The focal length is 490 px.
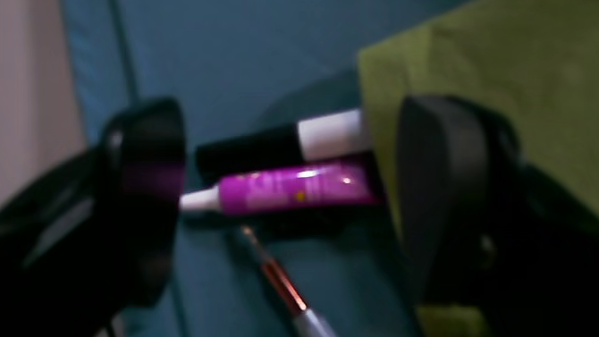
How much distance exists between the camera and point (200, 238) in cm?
20.0

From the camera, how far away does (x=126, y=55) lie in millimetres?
209

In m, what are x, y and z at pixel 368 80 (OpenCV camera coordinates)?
(0.026, -0.033, 0.184)

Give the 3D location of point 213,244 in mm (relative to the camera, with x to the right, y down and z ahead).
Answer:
(-35, 31, 199)

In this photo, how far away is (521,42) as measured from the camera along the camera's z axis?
0.180 metres

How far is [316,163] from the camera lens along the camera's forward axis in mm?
189

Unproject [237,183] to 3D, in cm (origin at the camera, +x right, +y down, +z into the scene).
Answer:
(-2.4, 0.6, 18.7)

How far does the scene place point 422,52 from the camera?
18.3 cm

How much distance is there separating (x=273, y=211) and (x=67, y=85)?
0.107 meters

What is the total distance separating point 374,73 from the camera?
0.184 m

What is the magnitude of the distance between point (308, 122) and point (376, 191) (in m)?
0.037

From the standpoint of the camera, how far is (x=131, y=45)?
0.686 feet

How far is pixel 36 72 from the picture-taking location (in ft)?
0.702

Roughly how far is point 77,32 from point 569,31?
19.9 centimetres

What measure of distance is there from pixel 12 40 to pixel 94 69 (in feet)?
0.137

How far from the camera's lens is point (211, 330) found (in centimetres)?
19.8

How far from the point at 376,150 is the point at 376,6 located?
0.061m

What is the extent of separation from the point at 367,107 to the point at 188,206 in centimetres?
8.0
